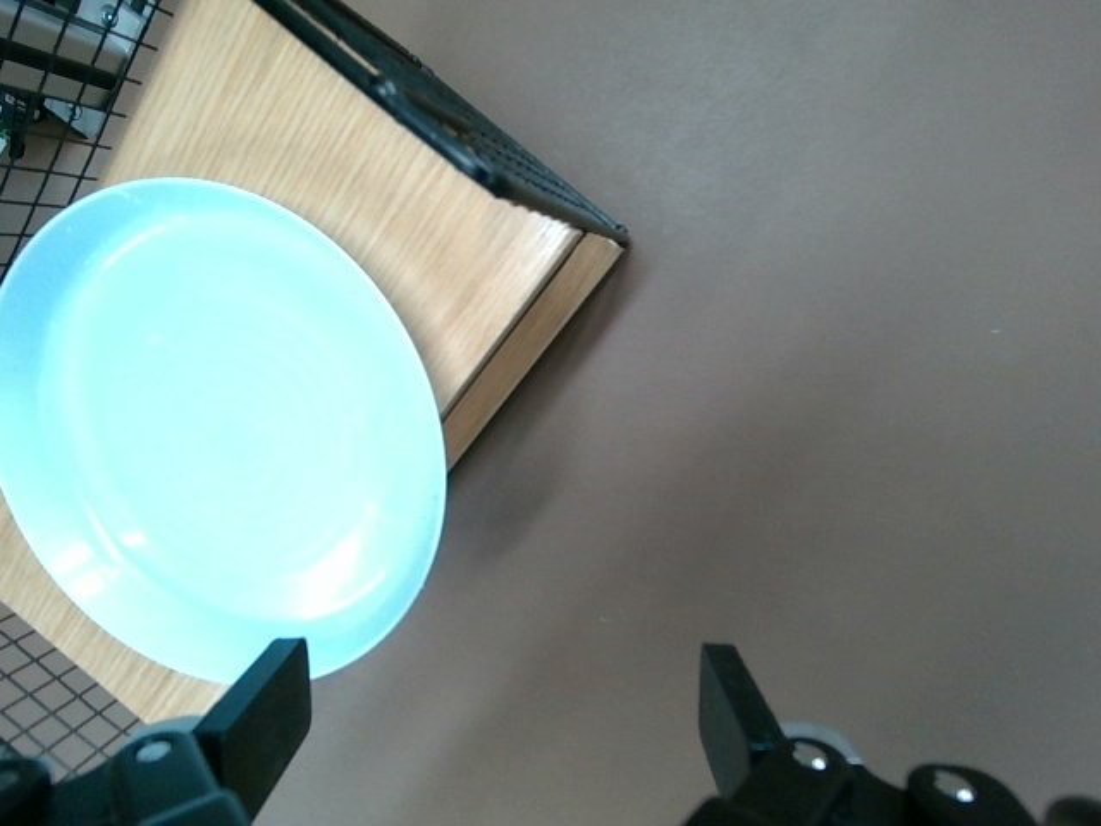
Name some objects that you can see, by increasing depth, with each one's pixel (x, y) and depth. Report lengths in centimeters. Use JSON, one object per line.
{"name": "black mesh tray", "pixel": [460, 159], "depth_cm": 12.5}
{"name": "wooden box", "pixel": [484, 255], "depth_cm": 21.8}
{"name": "light blue plate", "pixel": [221, 439], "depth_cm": 25.1}
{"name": "black wire grid", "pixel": [57, 167], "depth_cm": 42.0}

